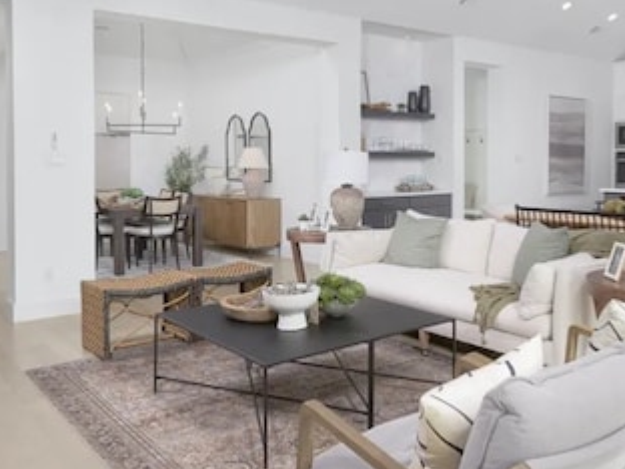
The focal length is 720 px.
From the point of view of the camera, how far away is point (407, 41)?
29.5ft

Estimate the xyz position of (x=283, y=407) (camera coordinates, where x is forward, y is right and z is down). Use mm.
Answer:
(3705, -138, 868)

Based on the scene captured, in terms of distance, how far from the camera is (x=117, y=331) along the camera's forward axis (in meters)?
5.25

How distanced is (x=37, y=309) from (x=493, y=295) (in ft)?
11.9

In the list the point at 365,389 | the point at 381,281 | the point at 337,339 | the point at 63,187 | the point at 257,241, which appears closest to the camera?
the point at 337,339

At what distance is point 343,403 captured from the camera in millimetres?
3745

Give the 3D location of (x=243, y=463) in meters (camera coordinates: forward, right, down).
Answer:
(3.08, -0.28, 0.95)

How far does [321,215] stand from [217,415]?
3.07 m

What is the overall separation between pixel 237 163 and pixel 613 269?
6808 millimetres

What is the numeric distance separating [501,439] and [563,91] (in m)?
9.30

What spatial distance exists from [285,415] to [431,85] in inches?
248

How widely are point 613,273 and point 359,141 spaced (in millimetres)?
4639

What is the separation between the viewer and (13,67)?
5.64 metres

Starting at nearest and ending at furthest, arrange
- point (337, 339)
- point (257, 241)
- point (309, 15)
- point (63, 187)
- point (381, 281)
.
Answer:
point (337, 339) → point (381, 281) → point (63, 187) → point (309, 15) → point (257, 241)

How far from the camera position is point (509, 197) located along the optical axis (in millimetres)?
9481

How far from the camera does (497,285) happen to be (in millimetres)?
4364

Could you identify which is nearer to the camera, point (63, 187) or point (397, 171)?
point (63, 187)

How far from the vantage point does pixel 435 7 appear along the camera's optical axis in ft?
25.6

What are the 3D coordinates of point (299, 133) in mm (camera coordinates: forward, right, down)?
(8572, -145, -1211)

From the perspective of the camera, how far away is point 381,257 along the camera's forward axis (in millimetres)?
5423

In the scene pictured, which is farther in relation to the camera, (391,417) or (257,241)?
(257,241)

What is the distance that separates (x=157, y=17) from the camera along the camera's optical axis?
6.26 metres
